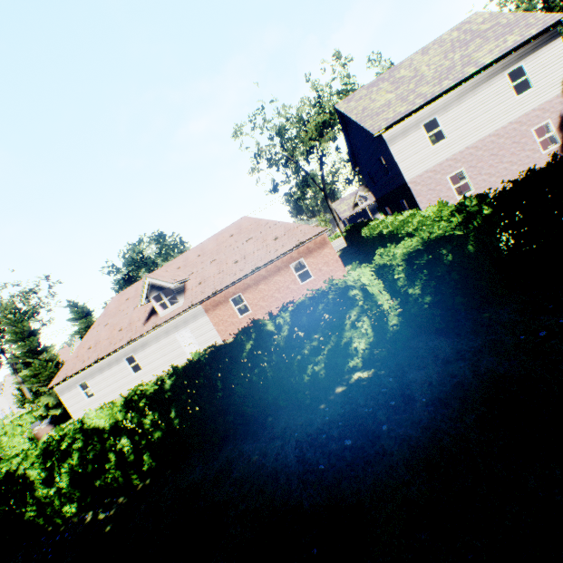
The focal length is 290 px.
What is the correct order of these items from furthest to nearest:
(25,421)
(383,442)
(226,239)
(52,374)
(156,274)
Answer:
(25,421) → (52,374) → (226,239) → (156,274) → (383,442)

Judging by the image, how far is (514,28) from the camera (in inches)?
669

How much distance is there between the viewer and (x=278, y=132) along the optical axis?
2934cm

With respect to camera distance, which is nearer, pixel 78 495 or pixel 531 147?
pixel 78 495

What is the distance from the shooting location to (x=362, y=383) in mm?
6423

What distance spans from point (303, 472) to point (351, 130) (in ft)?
80.6

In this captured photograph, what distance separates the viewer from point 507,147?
17.0 m

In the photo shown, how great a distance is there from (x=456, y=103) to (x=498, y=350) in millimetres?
17673

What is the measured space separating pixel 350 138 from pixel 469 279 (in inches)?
877

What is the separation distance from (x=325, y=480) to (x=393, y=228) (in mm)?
10007

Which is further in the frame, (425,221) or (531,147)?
(531,147)

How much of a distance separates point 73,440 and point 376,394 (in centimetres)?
776

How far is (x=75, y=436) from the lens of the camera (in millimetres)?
7456

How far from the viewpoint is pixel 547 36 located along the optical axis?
52.3ft

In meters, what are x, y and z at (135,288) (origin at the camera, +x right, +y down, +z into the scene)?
(-13.34, 0.67, 26.43)

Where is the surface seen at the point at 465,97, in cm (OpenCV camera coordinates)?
(1068, -1068, 1688)

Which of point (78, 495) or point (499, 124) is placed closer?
point (78, 495)

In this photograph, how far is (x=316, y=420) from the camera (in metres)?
6.22

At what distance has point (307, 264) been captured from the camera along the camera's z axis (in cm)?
1960

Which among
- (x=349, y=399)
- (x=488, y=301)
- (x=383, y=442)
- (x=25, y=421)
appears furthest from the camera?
(x=25, y=421)

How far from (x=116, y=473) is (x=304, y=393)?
17.1 feet

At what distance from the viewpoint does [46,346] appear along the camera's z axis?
1031 inches

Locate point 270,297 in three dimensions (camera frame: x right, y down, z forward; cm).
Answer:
(-77, 114, 2029)
